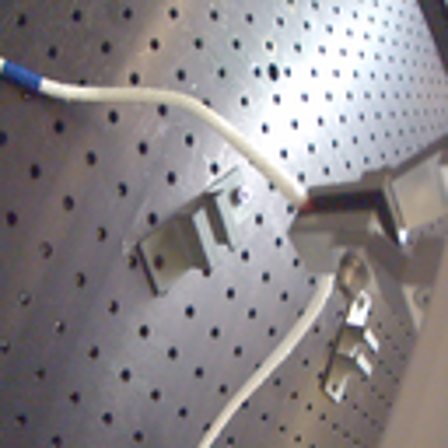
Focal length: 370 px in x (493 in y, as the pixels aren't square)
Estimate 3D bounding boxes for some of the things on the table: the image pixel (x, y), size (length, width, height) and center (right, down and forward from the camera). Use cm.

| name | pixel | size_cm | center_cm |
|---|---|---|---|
| metal bracket | [194, 239] | [8.6, 3.0, 2.8] | [-1.1, 0.3, 24.3] |

